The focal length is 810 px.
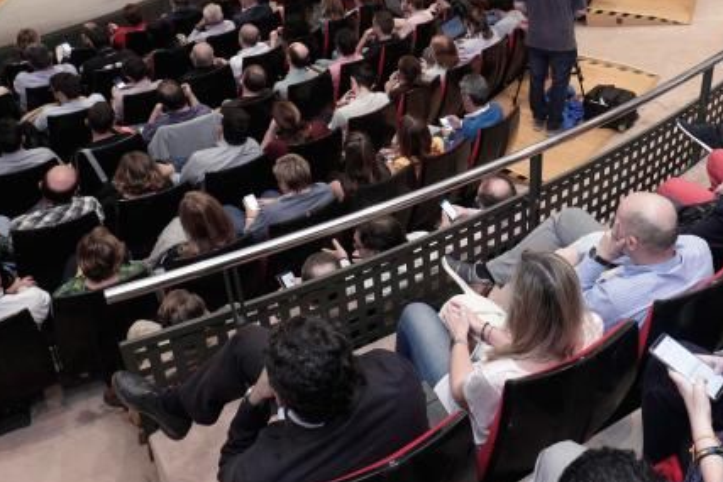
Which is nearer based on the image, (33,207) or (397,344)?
(397,344)

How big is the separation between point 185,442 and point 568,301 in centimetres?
171

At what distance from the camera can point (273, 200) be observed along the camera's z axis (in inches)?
163

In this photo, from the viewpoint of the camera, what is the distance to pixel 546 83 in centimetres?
629

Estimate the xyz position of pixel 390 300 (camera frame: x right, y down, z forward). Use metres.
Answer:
(0.14, 0.24, 3.49)

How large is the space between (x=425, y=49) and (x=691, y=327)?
4.42 metres

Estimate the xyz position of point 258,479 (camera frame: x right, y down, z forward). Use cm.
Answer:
(-25, 61, 236)

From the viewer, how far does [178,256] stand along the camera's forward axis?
384 centimetres

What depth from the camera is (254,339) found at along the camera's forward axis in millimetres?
2825

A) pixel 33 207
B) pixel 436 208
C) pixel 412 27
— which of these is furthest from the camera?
pixel 412 27

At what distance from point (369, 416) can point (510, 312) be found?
1.56 ft

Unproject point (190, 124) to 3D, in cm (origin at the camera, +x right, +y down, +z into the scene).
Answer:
(-101, -74, 525)

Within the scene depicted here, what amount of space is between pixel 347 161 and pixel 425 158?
0.44 m

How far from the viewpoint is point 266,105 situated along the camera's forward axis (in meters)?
5.47

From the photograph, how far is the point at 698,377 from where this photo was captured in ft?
5.74

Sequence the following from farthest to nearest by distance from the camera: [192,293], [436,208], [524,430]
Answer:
[436,208] > [192,293] > [524,430]

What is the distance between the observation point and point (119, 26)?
29.4ft

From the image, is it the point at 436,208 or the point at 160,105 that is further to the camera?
the point at 160,105

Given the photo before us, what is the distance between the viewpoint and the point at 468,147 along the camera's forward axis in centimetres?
445

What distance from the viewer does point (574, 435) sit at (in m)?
2.56

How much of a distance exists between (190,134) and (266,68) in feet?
4.75

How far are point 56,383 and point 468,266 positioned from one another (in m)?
2.23

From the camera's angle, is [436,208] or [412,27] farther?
[412,27]
